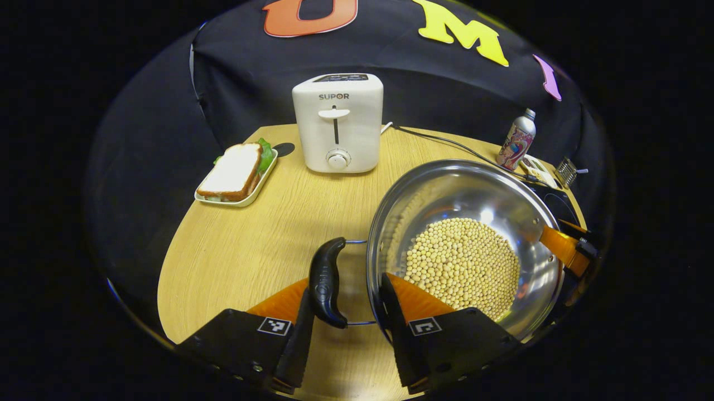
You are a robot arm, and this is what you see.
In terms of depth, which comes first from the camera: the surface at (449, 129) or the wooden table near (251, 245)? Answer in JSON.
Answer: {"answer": "wooden table near (251, 245)"}
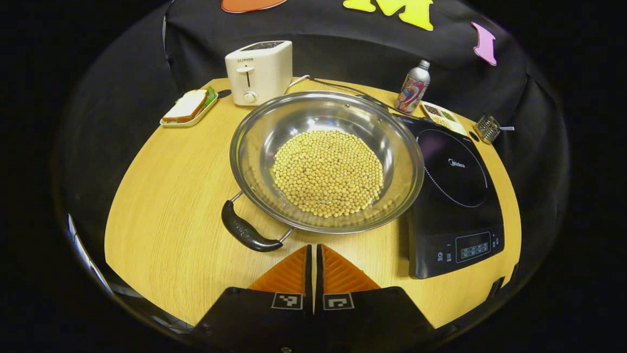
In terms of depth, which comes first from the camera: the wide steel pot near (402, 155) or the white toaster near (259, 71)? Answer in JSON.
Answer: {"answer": "wide steel pot"}
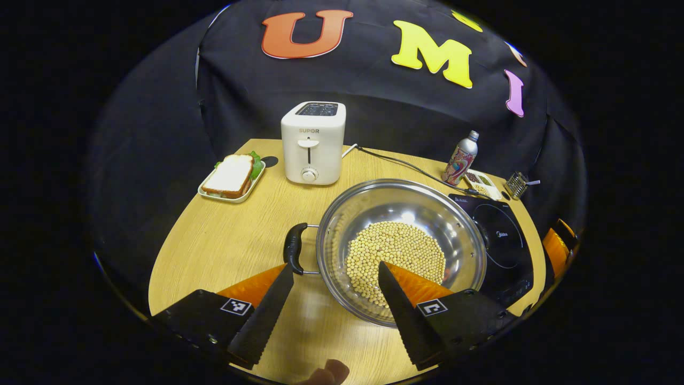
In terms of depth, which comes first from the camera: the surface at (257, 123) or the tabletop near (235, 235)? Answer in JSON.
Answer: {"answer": "tabletop near (235, 235)"}
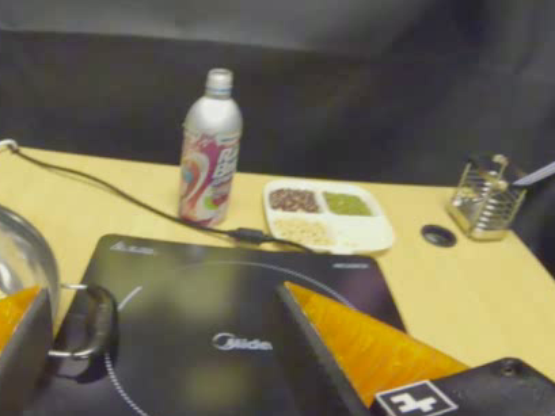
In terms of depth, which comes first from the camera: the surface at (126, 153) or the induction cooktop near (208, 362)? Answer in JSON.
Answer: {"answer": "induction cooktop near (208, 362)"}
